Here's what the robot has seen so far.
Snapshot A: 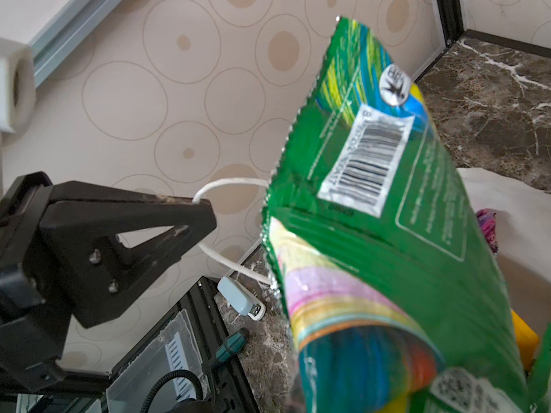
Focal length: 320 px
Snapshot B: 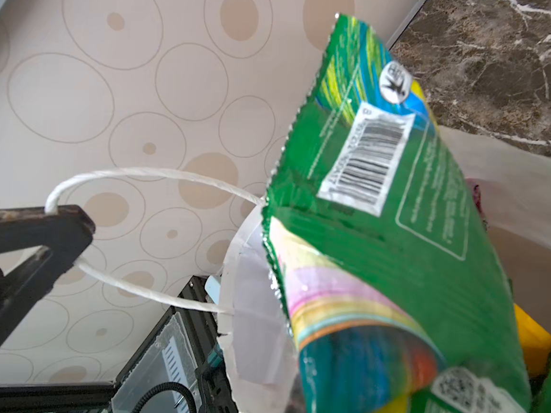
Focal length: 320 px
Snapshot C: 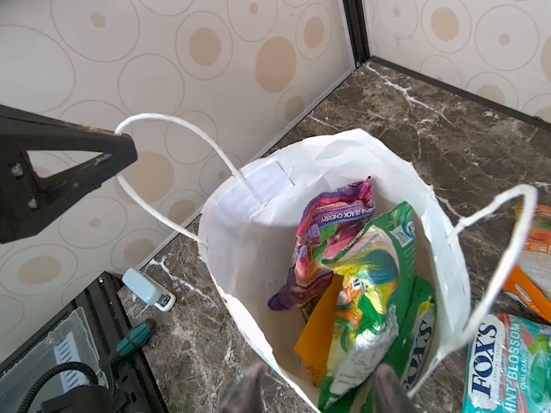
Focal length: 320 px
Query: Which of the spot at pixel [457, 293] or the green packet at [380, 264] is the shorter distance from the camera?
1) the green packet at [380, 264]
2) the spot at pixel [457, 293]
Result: 2
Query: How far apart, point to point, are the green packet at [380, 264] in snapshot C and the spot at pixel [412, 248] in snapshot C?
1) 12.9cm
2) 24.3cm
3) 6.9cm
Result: 3
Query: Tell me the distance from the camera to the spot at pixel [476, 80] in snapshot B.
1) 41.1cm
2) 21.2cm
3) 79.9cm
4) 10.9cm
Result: 1
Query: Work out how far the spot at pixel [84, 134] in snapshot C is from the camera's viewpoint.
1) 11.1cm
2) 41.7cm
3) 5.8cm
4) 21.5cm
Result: 4
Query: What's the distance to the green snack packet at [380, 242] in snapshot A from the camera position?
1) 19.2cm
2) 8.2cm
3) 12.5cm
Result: 2
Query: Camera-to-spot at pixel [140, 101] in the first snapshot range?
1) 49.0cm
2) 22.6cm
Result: 1
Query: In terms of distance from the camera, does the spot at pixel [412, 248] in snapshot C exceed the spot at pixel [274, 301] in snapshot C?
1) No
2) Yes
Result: 1
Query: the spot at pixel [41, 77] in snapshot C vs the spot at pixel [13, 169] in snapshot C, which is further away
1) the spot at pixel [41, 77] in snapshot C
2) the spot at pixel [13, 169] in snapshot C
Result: 1
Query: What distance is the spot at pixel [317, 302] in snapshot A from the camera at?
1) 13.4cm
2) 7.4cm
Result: 2
